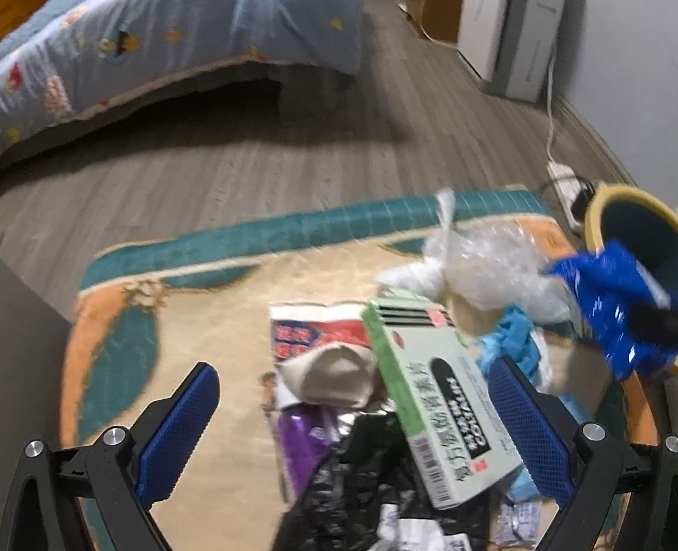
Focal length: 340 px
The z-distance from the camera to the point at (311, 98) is 81.2 cm.
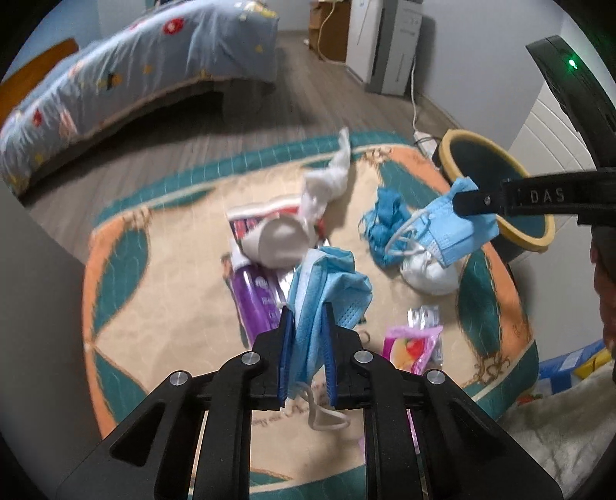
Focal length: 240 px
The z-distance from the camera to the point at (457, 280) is 21.1 cm.
